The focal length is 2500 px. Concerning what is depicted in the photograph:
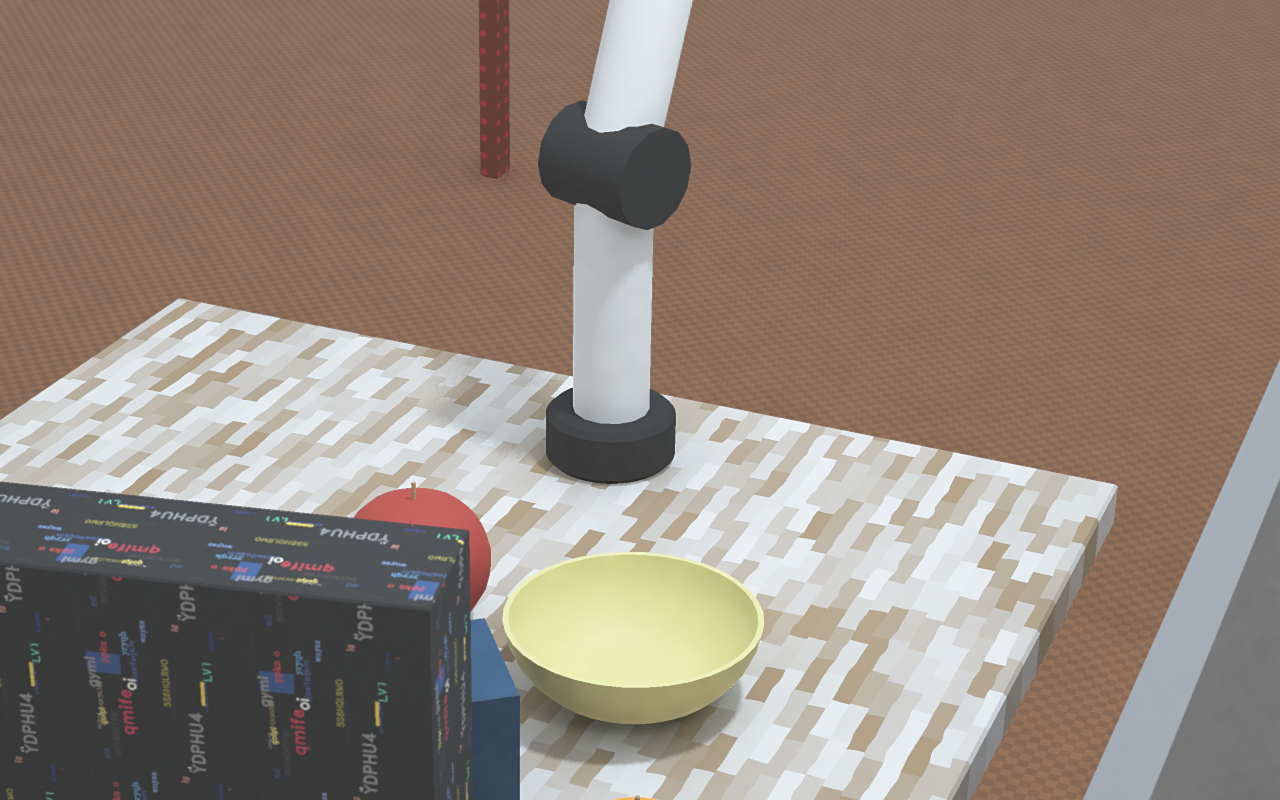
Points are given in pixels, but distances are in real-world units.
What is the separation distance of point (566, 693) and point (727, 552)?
0.750 feet

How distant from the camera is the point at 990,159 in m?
4.040

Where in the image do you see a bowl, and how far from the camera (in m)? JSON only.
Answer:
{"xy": [633, 634], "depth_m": 1.377}

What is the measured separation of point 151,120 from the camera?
4132 millimetres

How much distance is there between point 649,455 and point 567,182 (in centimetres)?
18.1

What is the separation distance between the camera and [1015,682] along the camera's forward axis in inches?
53.69

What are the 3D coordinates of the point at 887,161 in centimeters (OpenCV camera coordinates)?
(39.8, -38.3, 402.3)

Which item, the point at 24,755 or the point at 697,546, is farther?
the point at 697,546

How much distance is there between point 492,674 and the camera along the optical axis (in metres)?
1.227

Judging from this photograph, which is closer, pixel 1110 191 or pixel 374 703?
pixel 374 703

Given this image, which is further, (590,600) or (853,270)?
(853,270)

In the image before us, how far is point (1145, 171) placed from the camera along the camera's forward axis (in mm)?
4004

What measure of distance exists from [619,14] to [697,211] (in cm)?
235.5

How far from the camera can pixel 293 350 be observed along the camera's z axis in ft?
5.641

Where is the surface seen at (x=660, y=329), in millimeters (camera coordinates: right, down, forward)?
(28, -96, 3423)

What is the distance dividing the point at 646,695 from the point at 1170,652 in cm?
41.1

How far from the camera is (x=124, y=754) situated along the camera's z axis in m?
0.866

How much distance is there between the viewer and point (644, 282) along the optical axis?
1.518 metres
